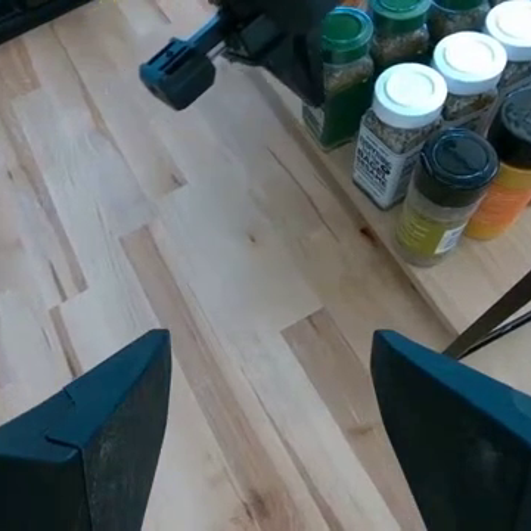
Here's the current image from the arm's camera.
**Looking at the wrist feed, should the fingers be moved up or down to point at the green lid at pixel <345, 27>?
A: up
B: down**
A

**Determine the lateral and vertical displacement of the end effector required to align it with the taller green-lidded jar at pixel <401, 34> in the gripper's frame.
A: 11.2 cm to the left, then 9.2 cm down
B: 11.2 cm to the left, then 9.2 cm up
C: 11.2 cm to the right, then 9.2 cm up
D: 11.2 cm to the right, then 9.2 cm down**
C

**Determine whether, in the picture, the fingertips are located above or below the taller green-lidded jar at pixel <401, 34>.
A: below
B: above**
A

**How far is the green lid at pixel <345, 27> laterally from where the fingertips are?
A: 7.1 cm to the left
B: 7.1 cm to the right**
B

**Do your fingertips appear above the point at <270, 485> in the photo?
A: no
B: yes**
B

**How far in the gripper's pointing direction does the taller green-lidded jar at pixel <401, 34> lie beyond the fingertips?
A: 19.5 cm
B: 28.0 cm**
B

